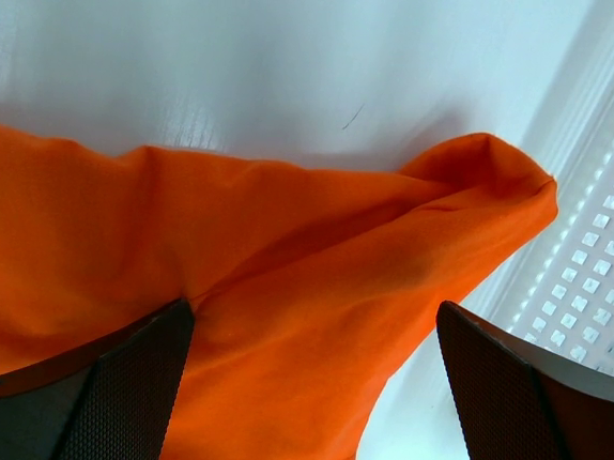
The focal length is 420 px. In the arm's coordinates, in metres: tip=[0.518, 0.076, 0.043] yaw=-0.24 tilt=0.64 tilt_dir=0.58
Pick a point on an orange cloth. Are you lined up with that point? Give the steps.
Orange cloth: at (316, 273)
Where the gripper would land, going straight down: (311, 306)
Error right in the picture ~ 0.002 m
Error up in the picture ~ 0.014 m
Picture right, in the arm's axes = (cos(yaw), sin(yaw)) = (cos(-0.24), sin(-0.24)) = (0.971, -0.238)
Picture up, in the arm's axes = (-sin(yaw), cos(yaw)) = (0.238, 0.971)
Move = error right * picture right + error up * picture up = 0.002 * (0.971, -0.238) + 0.014 * (0.238, 0.971) = (0.005, 0.013) m
Goal = tip + move = (0.518, 0.076) + (0.005, 0.013) = (0.523, 0.089) m
Distance to move = sqrt(0.005**2 + 0.013**2) = 0.014 m
Lined up (within 0.02 m)? 0.014 < 0.02, so yes
